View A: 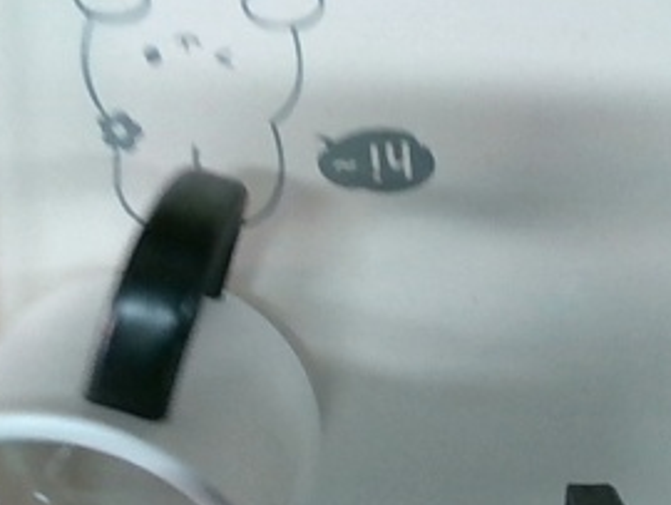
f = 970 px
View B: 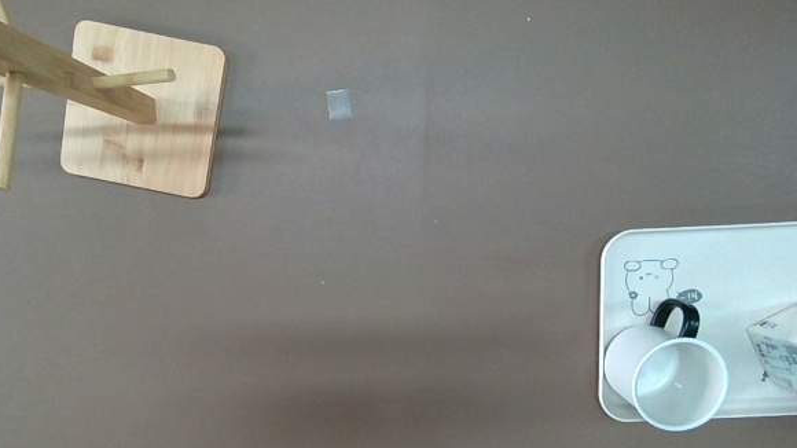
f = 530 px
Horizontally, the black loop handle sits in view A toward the left.
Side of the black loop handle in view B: right.
